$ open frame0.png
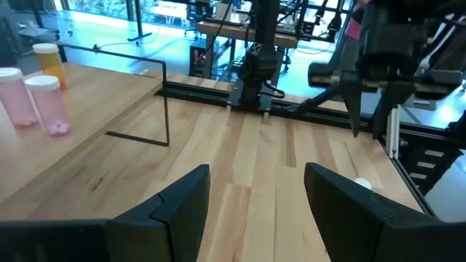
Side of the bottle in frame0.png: left.
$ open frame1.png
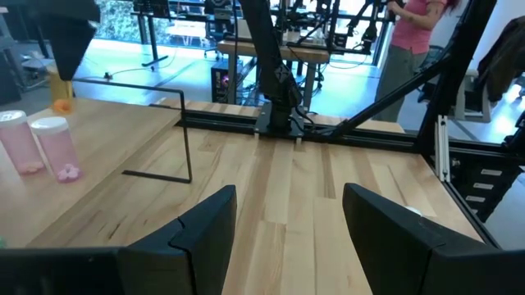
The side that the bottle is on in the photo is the left.
